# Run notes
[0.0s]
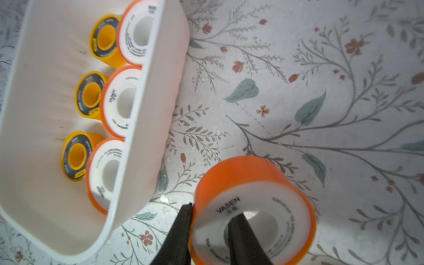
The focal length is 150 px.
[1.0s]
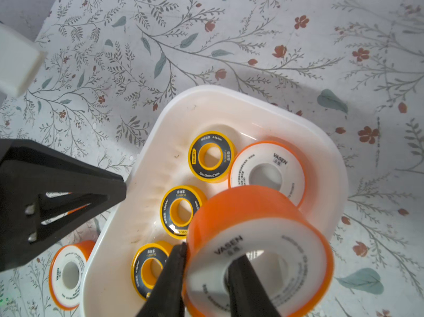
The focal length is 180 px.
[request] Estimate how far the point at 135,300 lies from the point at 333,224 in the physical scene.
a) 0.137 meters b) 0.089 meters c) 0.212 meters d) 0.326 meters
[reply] c) 0.212 meters
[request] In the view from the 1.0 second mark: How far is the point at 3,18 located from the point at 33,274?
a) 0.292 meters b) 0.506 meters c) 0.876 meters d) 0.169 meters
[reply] b) 0.506 meters
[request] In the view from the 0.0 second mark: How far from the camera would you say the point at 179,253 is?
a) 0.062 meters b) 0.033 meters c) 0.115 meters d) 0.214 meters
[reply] a) 0.062 meters
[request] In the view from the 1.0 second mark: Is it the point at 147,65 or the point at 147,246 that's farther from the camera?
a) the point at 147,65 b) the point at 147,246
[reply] a) the point at 147,65
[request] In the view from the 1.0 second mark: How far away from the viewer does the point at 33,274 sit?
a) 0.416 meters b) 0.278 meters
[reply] b) 0.278 meters
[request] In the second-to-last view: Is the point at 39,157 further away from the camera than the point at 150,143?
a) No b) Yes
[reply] b) Yes
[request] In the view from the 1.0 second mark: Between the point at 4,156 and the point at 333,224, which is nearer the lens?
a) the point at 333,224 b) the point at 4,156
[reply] b) the point at 4,156
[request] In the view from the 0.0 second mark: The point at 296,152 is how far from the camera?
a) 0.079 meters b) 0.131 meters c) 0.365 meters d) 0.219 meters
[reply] b) 0.131 meters
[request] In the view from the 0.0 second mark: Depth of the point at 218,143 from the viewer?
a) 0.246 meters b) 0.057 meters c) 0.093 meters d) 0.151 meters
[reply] d) 0.151 meters
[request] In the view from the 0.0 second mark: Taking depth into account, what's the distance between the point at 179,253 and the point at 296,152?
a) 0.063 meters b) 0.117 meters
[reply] b) 0.117 meters
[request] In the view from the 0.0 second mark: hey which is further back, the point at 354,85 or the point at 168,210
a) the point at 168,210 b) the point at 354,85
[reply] a) the point at 168,210
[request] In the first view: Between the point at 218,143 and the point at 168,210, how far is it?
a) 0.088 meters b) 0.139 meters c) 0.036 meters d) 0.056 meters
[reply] a) 0.088 meters
